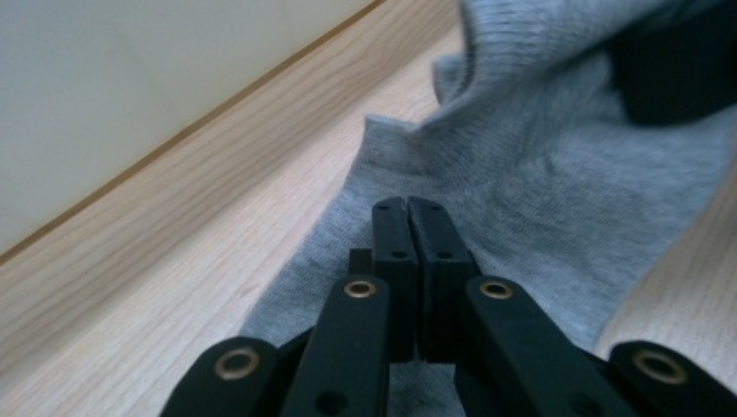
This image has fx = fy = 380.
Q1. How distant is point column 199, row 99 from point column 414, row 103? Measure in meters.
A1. Point column 199, row 99 lies at a distance from point column 414, row 103 of about 0.082 m.

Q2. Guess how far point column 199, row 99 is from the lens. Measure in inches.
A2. Point column 199, row 99 sits 5.6 in from the camera.

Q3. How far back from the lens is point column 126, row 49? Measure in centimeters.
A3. Looking through the camera, point column 126, row 49 is about 11.2 cm away.

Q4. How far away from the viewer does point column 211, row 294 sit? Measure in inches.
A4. Seen from the camera, point column 211, row 294 lies at a depth of 4.5 in.

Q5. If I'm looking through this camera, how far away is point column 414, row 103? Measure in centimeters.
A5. Relative to the camera, point column 414, row 103 sits at a depth of 15.0 cm.

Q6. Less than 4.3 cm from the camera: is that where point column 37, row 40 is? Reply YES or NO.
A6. NO

